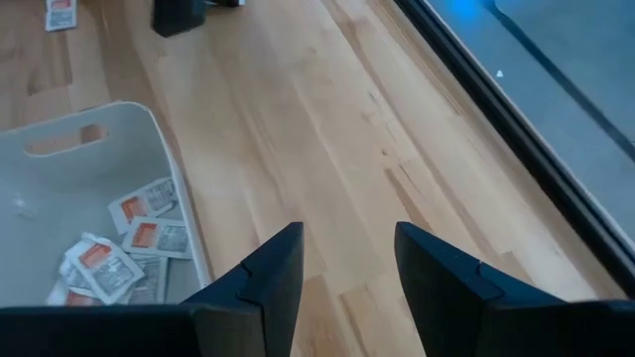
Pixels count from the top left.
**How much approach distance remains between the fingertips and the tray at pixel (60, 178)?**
15.6 cm

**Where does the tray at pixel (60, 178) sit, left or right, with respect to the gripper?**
left

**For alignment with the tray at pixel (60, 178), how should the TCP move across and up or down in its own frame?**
left 23.5 cm and down 4.0 cm

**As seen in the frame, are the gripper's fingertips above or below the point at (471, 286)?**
above

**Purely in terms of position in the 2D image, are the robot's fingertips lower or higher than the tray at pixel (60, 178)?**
lower

